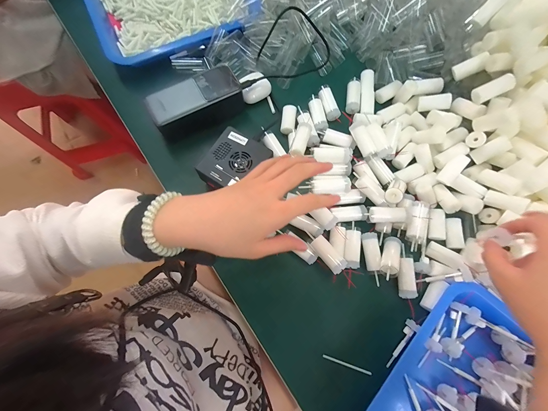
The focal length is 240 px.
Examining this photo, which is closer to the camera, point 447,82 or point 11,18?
point 447,82

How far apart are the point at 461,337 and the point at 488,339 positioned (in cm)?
3.4

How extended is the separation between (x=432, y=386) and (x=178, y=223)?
346mm

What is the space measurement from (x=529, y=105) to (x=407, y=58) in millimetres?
183

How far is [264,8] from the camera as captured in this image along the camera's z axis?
384 millimetres

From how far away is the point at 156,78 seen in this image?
402 millimetres

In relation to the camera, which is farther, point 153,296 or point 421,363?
point 153,296

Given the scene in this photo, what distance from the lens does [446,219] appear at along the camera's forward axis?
33.0 cm

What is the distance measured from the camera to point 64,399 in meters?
0.137

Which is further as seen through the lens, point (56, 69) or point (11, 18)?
point (56, 69)

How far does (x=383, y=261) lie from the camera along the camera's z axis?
302mm

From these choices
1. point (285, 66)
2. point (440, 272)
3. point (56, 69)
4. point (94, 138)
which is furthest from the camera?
point (94, 138)

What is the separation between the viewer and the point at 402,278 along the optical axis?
30.8cm

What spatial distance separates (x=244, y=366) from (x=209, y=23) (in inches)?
21.29

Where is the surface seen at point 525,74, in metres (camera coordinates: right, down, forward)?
(0.315, -0.165, 0.302)

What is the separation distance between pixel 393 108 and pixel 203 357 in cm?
47.0

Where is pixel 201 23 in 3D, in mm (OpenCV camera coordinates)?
(-120, -298, 396)

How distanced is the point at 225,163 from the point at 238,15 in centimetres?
27.0

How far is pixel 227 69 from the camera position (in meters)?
0.343

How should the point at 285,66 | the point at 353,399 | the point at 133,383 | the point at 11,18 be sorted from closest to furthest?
the point at 133,383 < the point at 353,399 < the point at 285,66 < the point at 11,18

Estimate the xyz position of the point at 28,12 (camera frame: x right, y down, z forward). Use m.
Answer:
(-0.513, -0.404, 0.503)

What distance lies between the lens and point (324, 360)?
29.3 cm

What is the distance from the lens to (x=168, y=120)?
326mm
